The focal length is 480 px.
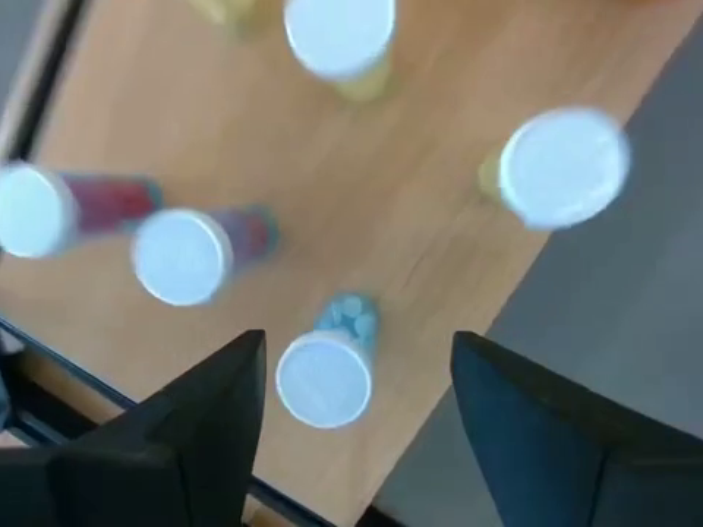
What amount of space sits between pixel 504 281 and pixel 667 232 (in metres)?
0.091

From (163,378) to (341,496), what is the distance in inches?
3.76

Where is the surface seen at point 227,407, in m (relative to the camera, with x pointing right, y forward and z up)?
(-0.020, 0.074, -0.023)

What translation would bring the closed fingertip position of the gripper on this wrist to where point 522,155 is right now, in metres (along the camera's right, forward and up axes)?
(0.038, 0.006, 0.046)

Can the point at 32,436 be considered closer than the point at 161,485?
No

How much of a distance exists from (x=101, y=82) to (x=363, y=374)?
0.506 ft

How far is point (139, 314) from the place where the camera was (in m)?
0.201

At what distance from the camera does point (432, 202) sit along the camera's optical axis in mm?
182

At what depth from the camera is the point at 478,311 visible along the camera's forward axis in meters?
0.186

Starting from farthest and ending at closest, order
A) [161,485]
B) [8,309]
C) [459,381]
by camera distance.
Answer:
[8,309] → [459,381] → [161,485]

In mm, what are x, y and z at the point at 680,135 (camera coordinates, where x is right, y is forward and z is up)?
(139, 211, 54)

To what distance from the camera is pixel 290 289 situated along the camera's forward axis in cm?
19.4

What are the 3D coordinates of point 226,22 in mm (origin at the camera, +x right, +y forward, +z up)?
(-45, 169, 87)

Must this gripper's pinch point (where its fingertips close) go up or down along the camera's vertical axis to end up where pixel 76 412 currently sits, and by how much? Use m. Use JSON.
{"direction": "down", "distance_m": 0.064}

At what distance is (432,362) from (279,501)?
110 millimetres

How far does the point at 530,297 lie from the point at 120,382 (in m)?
0.195

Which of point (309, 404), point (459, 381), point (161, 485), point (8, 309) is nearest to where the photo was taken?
point (161, 485)

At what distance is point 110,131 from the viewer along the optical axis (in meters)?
0.186

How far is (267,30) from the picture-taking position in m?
0.173

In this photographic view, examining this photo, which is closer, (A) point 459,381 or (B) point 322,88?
(A) point 459,381

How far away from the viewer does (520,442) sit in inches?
3.08

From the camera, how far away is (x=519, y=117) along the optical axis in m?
0.174

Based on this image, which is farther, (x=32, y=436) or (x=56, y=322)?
(x=32, y=436)

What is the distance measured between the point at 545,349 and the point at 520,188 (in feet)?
0.456

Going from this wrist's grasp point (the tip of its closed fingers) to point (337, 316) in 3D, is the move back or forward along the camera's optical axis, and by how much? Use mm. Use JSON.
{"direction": "forward", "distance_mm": 75}

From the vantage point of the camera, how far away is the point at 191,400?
0.069 m

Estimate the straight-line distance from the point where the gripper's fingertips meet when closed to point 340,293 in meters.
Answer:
0.084
